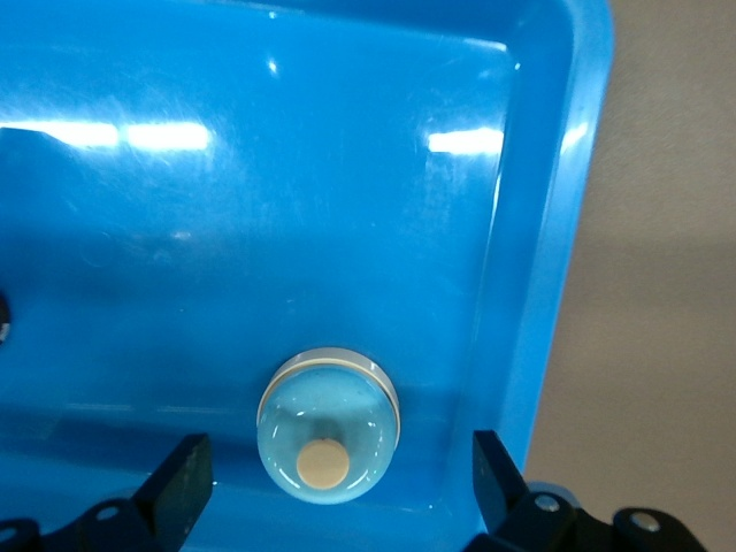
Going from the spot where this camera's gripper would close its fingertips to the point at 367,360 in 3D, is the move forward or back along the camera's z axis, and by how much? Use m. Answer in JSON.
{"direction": "forward", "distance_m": 0.037}

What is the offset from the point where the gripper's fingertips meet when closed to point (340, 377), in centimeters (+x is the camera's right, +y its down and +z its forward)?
(-0.1, -1.9, 1.8)

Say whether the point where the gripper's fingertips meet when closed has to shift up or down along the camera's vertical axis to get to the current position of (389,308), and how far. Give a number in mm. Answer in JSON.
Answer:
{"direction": "up", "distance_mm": 46}

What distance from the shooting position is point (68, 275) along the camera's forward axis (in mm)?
197

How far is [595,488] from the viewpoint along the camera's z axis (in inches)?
8.50

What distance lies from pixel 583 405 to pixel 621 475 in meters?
0.042

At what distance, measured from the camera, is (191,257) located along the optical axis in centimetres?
19.6

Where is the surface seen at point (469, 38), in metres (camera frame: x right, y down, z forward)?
(0.039, -0.095, 0.175)

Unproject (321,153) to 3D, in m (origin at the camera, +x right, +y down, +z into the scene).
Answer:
(-0.021, -0.052, 0.187)

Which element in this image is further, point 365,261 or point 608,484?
point 608,484

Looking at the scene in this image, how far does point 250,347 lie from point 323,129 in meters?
0.102

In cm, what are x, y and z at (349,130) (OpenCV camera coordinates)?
(-0.9, -6.1, 18.5)

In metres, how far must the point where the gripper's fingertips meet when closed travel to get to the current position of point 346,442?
0.010

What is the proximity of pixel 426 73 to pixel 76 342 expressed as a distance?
0.195 m

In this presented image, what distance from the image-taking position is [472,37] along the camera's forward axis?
0.574ft

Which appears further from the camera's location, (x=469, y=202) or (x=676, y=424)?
(x=676, y=424)

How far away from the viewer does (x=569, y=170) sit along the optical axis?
0.161 meters

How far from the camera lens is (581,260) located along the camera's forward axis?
0.198 m

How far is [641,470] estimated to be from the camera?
0.214 meters

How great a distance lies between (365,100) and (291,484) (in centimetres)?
15.8

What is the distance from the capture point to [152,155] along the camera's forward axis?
0.188 meters

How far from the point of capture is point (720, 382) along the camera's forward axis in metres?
0.206

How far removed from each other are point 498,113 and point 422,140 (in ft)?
0.108

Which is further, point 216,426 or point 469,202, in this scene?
point 216,426

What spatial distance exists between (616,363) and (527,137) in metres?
0.113
